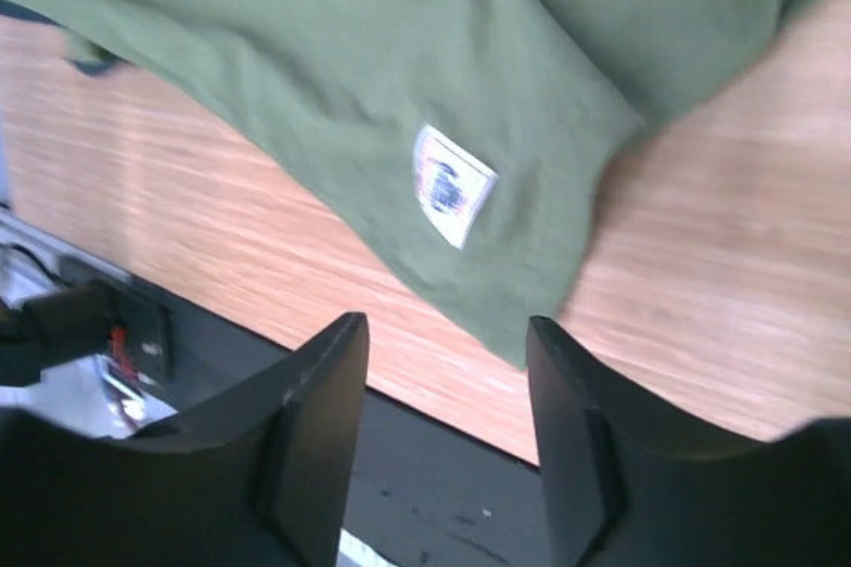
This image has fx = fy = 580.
The forward offset of the white sewn label seen at (454, 182) from the gripper's fingertips along the gripper's pointing direction is 11.9 centimeters.
Looking down the gripper's axis, the fingertips are behind the green cloth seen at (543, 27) by 13.6 centimeters.
With respect to the gripper tips, the lateral displacement of the green cloth is 3.8 centimeters to the right.
